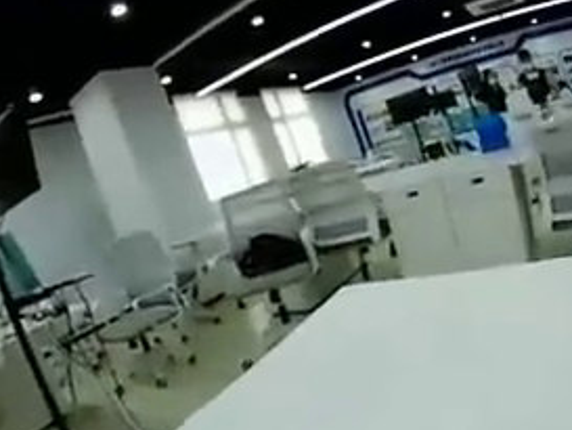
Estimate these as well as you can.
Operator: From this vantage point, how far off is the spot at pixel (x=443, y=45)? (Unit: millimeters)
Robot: 5709 millimeters
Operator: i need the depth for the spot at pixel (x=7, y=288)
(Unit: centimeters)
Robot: 139.1 centimeters
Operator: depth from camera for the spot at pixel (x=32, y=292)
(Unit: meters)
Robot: 1.403 meters
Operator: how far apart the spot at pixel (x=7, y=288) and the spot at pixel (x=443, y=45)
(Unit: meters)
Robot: 6.071 meters
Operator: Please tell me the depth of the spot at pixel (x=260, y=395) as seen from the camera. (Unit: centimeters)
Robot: 57.6 centimeters
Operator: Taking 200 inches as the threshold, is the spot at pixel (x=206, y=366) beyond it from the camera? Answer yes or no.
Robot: no
